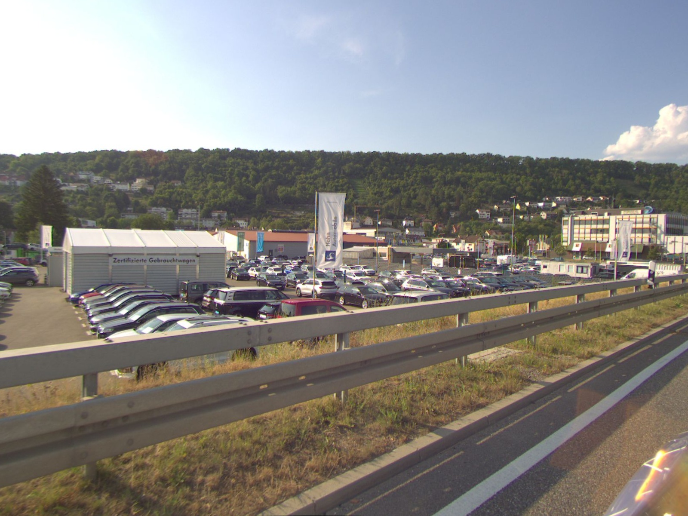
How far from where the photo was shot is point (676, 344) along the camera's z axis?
7500 mm

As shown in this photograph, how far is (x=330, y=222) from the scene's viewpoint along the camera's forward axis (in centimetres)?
2329

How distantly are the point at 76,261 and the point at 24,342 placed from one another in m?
14.2

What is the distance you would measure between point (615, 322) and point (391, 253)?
236 ft

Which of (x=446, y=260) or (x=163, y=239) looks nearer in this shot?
(x=163, y=239)

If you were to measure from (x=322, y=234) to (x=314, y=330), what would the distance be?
6.81m

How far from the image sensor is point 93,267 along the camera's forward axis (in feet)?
99.0

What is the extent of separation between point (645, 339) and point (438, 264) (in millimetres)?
65069

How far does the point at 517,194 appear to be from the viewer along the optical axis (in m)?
52.3

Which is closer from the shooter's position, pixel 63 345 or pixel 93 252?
pixel 63 345

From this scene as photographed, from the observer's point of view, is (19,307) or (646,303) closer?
(646,303)

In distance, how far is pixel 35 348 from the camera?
52.4 ft

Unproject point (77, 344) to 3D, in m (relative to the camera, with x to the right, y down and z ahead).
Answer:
(-10.96, 3.40, 16.88)

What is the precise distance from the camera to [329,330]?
60.1 feet

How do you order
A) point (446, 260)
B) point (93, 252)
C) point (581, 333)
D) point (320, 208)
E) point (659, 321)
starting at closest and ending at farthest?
point (581, 333), point (659, 321), point (320, 208), point (93, 252), point (446, 260)

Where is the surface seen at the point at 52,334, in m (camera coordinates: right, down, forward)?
(-13.25, 3.35, 18.56)

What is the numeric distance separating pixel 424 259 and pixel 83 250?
59799mm

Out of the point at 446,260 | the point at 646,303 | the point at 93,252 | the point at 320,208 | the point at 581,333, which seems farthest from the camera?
the point at 446,260

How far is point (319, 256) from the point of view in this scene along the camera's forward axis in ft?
77.1

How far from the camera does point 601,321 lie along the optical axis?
8.58 m

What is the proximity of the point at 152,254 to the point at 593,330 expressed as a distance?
31.6 m

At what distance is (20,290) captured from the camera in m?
35.7

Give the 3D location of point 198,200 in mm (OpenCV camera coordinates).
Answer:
(-20206, -7653, 57839)
